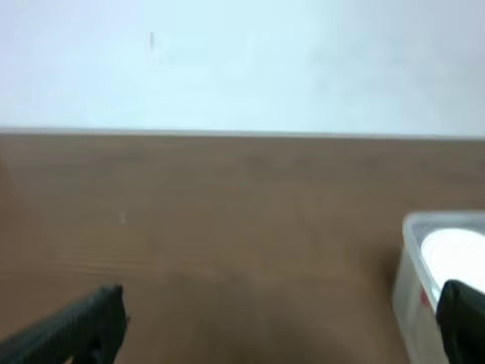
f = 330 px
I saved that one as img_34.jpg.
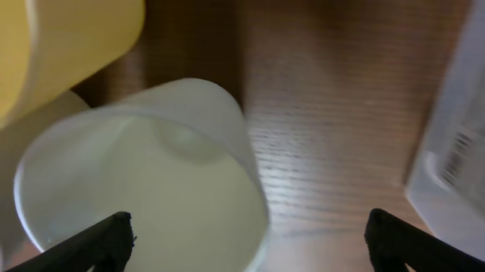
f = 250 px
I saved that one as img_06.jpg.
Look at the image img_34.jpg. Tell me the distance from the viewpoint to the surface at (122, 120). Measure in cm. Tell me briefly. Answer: 63.2 centimetres.
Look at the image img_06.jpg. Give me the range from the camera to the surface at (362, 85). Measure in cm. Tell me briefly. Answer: I'd say 13.9 centimetres.
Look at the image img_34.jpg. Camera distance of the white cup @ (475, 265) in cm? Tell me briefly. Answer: Roughly 23.5 centimetres.
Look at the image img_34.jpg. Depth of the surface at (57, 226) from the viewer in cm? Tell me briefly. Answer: Maybe 42.2 centimetres.
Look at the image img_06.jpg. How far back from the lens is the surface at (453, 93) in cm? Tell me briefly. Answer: Maybe 13.8 centimetres.
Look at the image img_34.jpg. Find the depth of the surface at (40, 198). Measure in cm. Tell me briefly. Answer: It's roughly 47.5 centimetres from the lens.
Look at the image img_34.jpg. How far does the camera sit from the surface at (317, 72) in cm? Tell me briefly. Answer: About 54.2 centimetres.
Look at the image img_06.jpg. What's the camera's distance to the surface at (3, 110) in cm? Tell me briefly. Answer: Looks like 6.5 centimetres.
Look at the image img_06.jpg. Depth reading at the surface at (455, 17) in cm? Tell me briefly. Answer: Close to 12.3 centimetres.
